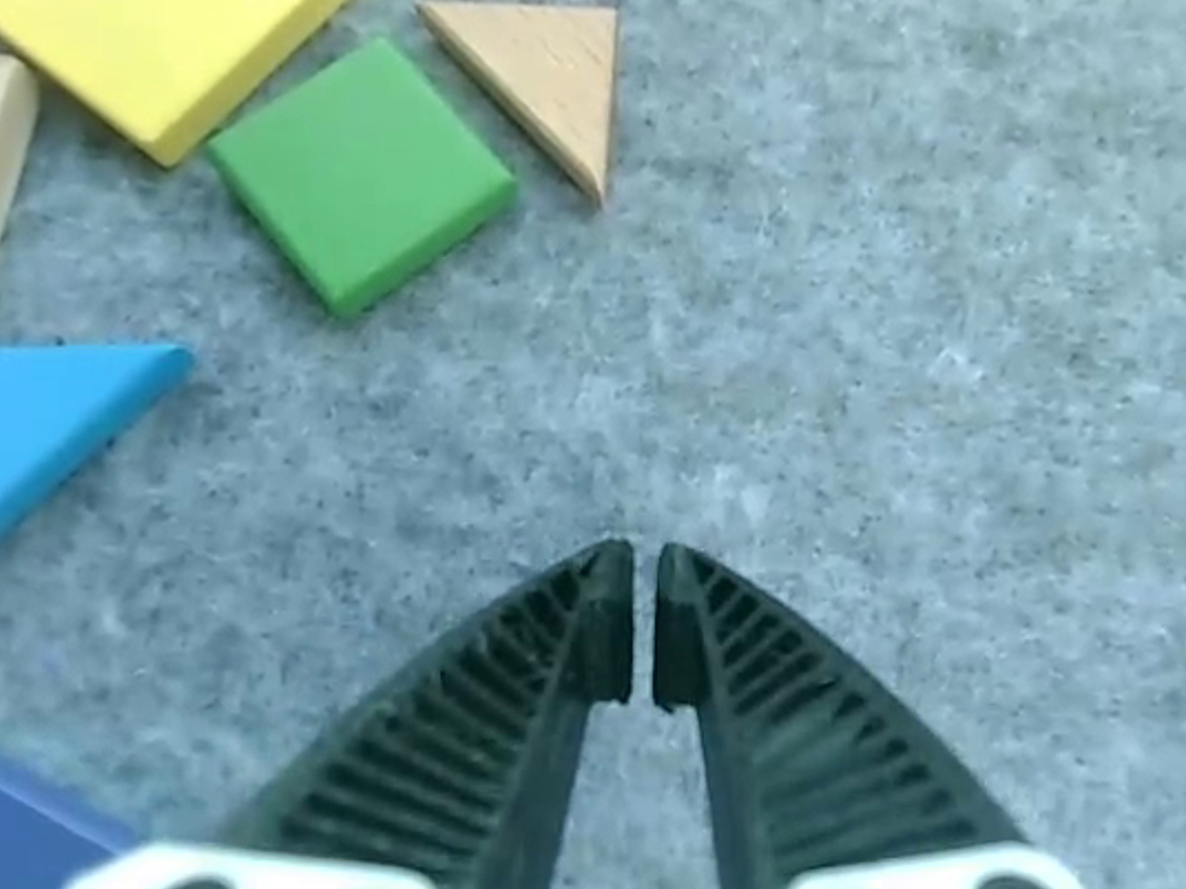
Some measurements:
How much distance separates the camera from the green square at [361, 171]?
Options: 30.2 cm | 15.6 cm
15.6 cm
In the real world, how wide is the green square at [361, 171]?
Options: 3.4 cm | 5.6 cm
3.4 cm
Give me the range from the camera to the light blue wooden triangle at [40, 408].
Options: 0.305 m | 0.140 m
0.140 m
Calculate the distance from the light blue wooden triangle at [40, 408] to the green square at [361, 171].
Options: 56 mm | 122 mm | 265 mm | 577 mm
56 mm
